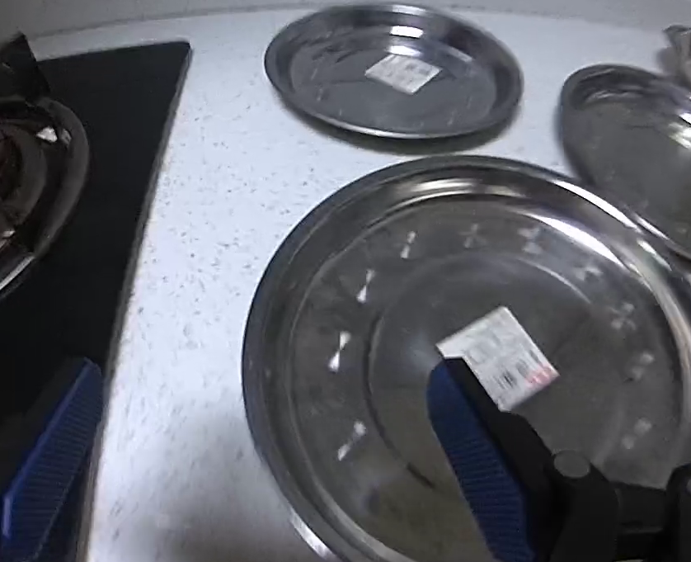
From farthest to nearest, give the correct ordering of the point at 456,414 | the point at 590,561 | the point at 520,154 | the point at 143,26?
the point at 143,26 → the point at 520,154 → the point at 456,414 → the point at 590,561

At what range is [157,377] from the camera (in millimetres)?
189

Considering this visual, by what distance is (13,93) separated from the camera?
0.255m

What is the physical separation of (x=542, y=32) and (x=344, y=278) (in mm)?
309

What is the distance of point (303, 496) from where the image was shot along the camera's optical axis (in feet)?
0.498

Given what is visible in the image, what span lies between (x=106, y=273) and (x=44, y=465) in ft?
0.491

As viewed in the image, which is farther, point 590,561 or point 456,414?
point 456,414

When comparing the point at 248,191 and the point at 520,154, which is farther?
the point at 520,154

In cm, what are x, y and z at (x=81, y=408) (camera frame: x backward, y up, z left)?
(-9.5, -2.9, 5.5)

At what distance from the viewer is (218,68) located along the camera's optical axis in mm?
317

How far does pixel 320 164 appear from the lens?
263mm

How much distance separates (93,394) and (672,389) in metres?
0.221

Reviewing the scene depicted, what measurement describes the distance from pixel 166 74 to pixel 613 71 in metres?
0.316

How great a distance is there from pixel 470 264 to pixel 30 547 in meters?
0.202

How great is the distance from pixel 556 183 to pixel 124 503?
237 mm

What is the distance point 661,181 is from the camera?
26.9cm

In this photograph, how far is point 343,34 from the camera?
33.3 cm

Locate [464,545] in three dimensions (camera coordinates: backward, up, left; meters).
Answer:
(-0.156, -0.092, -0.044)

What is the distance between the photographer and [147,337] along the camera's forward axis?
199 millimetres

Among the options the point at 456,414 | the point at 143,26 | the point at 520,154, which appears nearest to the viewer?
the point at 456,414

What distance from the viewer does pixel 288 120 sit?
284 millimetres

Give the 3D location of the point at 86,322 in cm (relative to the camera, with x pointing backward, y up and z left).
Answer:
(-19.5, -2.0, 10.9)

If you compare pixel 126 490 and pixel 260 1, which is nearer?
pixel 126 490
